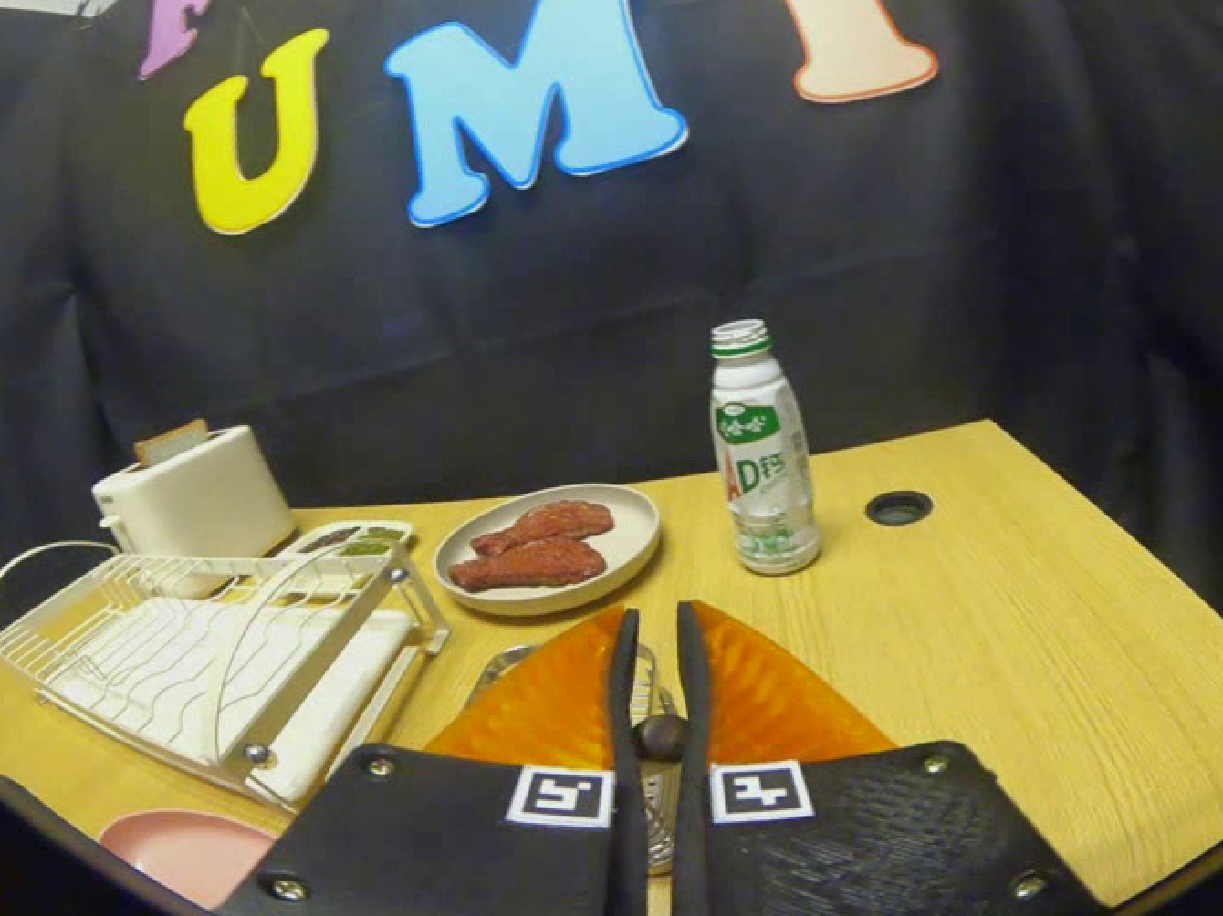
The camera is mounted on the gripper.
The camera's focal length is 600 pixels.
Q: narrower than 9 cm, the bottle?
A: yep
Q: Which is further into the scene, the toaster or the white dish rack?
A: the toaster
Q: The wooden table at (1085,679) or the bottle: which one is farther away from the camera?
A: the bottle
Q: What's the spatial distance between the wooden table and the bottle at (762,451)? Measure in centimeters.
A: 24.9 cm
